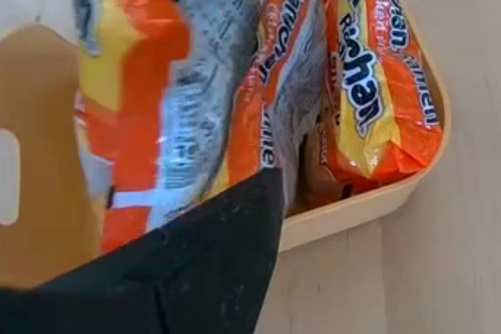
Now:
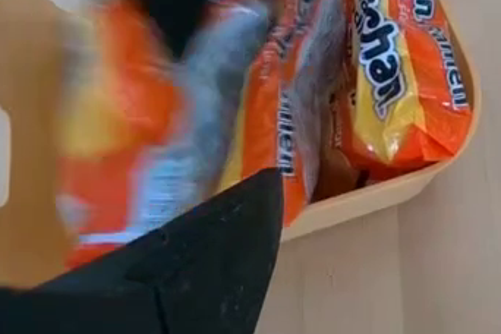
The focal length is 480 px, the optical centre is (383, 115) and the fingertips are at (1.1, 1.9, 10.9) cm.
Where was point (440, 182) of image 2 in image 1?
[418, 194]
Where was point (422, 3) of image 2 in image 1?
[397, 35]
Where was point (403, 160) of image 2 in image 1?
[382, 173]
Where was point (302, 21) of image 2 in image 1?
[282, 48]
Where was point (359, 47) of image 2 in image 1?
[342, 74]
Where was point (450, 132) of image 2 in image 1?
[422, 147]
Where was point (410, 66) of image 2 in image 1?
[387, 90]
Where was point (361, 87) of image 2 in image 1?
[344, 109]
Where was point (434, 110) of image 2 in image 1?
[408, 128]
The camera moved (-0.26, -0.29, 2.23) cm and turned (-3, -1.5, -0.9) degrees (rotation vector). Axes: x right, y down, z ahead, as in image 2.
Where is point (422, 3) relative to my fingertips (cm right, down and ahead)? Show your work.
Match in image 1: (397, 35)
Lens distortion: small
Corrected for the turn = (397, 35) rotated by (3, 1.5, 0.9) degrees = (411, 9)
Disparity in x = 411 - 422 = -11 px
Pixels from centre = 411 - 383 = 28 px
Depth = (focal length · move right - pixels from centre · move ahead) / disparity = (480 · (-0.26) - 28 · 2.23) / (-11) = (-124.8 - 62.44) / (-11) = -187.24 / (-11) = 17.0 cm
Right of the camera = (x - centre x) · depth / focal length = (422 - 383) · 17.0 / 480 = 1.4 cm
Down from the camera = (y - centre y) · depth / focal length = (3 - 115) · 17.0 / 480 = -4.0 cm
From the fingertips = (right, down, depth) - fingertips = (1.4, -4.0, 17.0) - (1.1, 1.9, 10.9) = (0.3, -5.9, 6.1) cm
Between the fingers? no
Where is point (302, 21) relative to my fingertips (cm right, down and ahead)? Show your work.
Match in image 1: (282, 48)
Lens distortion: small
Corrected for the turn = (282, 48) rotated by (3, 1.5, 0.9) degrees = (295, 21)
Disparity in x = 295 - 302 = -7 px, too small to triangulate
Depth by eye ≈ 17.5 cm
Right of the camera = (x - centre x) · depth / focal length = (302 - 383) · 17.5 / 480 = -3.0 cm
Down from the camera = (y - centre y) · depth / focal length = (21 - 115) · 17.5 / 480 = -3.4 cm
From the fingertips = (right, down, depth) - fingertips = (-3.0, -3.4, 17.5) - (1.1, 1.9, 10.9) = (-4.1, -5.3, 6.6) cm
Between the fingers? no
